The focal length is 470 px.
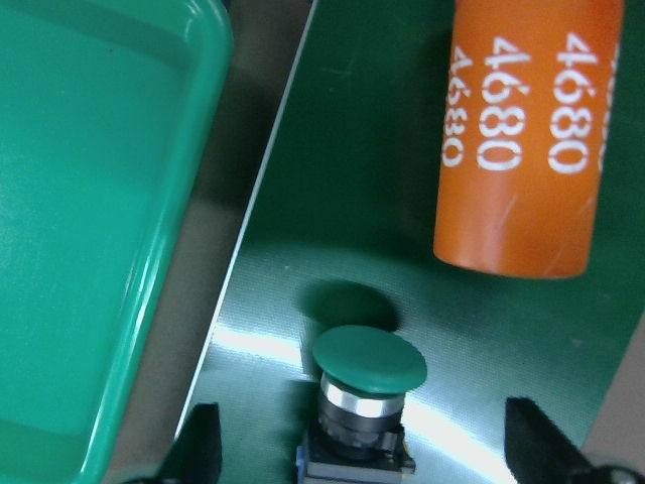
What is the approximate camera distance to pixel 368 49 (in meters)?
0.153

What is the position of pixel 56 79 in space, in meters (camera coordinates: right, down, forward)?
(-0.123, -0.075, 0.214)

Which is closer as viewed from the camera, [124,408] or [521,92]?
[521,92]

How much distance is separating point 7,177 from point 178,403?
138mm

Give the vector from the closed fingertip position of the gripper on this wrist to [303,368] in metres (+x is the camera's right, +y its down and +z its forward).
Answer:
(-0.019, -0.012, 0.010)

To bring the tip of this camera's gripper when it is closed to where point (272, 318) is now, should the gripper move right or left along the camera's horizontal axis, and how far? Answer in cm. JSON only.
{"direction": "left", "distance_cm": 3.0}

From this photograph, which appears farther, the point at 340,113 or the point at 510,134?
the point at 340,113

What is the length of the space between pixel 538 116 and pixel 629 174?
0.221 ft

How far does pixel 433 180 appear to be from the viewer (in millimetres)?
161

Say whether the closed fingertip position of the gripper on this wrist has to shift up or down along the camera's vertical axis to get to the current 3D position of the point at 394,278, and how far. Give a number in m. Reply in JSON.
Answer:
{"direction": "up", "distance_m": 0.045}

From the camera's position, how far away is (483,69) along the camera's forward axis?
12.5cm

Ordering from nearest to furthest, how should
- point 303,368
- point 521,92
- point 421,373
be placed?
point 521,92, point 421,373, point 303,368

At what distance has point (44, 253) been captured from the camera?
0.227 meters

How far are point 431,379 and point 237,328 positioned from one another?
0.241 ft

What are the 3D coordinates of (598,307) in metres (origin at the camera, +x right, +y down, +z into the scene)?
(0.099, 0.024, 0.170)

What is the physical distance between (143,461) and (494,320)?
7.75 inches

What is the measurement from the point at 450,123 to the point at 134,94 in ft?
0.500

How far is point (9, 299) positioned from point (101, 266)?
1.91 inches

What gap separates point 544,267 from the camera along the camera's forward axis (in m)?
0.124

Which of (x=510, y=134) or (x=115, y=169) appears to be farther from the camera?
(x=115, y=169)

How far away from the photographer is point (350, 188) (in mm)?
160

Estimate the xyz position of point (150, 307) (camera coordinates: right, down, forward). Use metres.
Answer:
(-0.079, 0.029, 0.212)

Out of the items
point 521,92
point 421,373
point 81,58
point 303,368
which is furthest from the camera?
point 81,58

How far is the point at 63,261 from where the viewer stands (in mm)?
228

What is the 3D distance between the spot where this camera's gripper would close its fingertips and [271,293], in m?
0.050

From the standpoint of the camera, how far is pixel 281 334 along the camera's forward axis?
0.551 ft

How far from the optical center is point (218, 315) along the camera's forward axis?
16.6 centimetres
